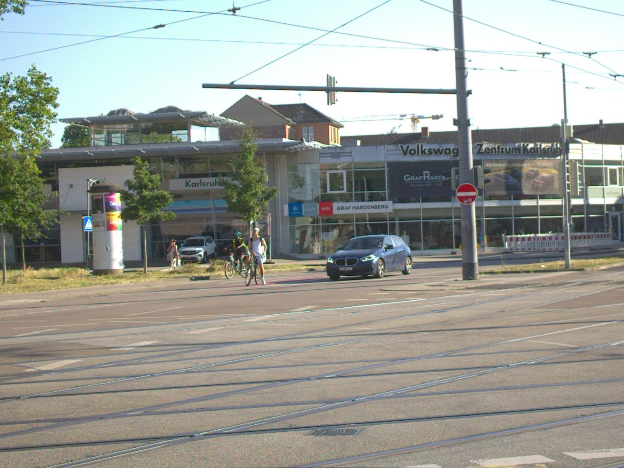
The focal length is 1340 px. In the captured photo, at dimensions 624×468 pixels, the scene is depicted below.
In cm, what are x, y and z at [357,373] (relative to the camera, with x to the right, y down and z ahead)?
(49, 151, 1449)

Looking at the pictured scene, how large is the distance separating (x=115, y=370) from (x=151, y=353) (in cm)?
286

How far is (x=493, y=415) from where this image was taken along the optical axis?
35.4 ft

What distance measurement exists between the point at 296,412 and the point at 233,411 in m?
0.57

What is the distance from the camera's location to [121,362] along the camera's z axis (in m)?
16.8

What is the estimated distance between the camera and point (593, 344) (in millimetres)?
16951

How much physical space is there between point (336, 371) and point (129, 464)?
585 cm

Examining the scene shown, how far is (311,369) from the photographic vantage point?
15.1 m

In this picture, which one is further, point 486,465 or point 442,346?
point 442,346

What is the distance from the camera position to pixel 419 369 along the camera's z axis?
14.6m

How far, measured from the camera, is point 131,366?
1622cm

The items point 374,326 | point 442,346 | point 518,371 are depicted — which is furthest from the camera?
point 374,326

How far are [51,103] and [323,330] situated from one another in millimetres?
45097

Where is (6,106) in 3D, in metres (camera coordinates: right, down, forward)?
(-14.05, -5.81, 61.53)

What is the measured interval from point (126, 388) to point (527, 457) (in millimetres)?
5938

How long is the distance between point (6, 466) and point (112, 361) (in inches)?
304

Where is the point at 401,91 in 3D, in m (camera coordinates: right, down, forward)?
(2.59, -4.08, 38.56)

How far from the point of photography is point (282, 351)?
17.5 meters

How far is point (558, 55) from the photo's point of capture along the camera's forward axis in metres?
32.7

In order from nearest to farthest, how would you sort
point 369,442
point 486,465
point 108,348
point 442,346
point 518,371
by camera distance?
1. point 486,465
2. point 369,442
3. point 518,371
4. point 442,346
5. point 108,348

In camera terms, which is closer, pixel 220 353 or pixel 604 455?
pixel 604 455

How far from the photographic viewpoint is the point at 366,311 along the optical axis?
2601 cm

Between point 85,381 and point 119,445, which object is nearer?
point 119,445
